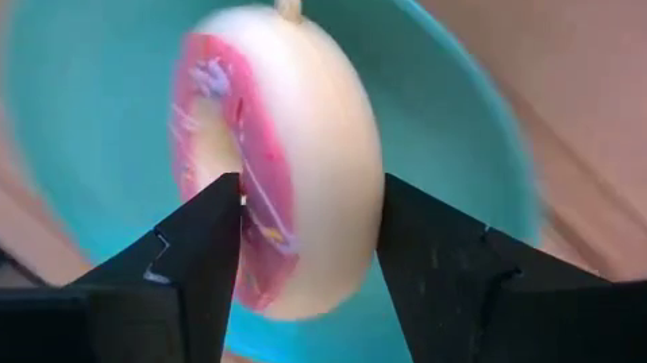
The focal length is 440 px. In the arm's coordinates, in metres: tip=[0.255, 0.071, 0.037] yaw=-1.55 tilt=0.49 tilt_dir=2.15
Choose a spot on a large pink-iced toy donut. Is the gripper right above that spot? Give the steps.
Large pink-iced toy donut: pixel (277, 157)
Spot straight below the gripper: (315, 197)
Offset right in the image ≈ -0.005 m
Offset up in the image ≈ 0.021 m
Image right, in the arm's axes = (cos(yaw), sin(yaw)) = (cos(-1.55), sin(-1.55)) = (0.021, -1.000)
Image up, in the arm's axes = (-sin(yaw), cos(yaw)) = (1.000, 0.021)
Move = offset right × image right + offset up × image up = -0.005 × (0.021, -1.000) + 0.021 × (1.000, 0.021) = (0.021, 0.005) m
Goal = tip + move = (0.255, 0.071) + (0.021, 0.005) = (0.276, 0.076) m
Length of the move = √(0.021² + 0.005²) = 0.022 m
Lined up (within 0.02 m)? 0.022 ≥ 0.02, so no
